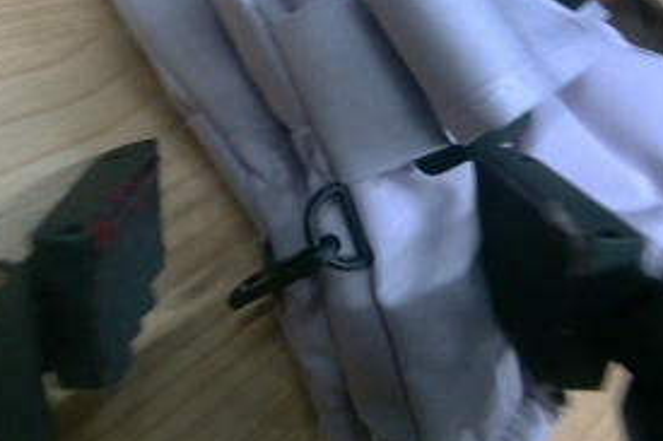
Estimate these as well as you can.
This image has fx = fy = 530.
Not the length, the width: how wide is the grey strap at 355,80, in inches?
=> 0.6 inches
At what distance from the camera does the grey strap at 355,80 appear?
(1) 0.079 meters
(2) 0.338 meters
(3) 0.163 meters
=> 1
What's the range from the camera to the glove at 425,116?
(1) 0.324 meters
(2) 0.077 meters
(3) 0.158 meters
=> 2
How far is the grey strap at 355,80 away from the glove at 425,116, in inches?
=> 0.5 inches
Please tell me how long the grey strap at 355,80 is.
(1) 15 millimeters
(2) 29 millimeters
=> 2
